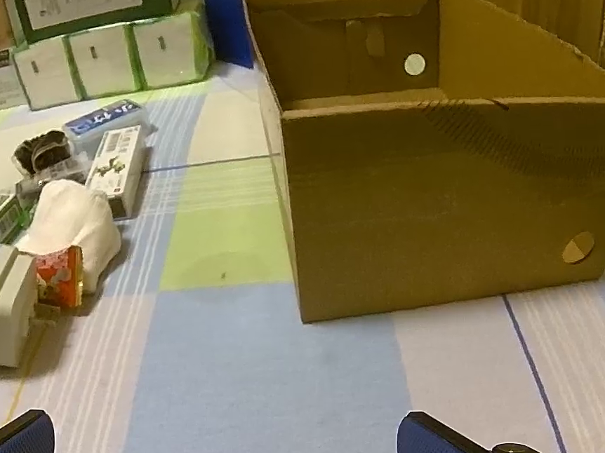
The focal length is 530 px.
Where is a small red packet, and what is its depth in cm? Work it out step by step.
Position in the image: (60, 278)
Edge pixels: (57, 252), (63, 309)
Size in the image = sqrt((63 - 57)^2 + (309 - 252)^2) = 57 px
Actual size: about 3.9 cm
Depth = focal length * actual size / size in the image = 530 * 3.9 / 57 = 36.3 cm
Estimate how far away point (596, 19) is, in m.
0.73
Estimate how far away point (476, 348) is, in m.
0.27
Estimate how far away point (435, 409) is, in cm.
25.1
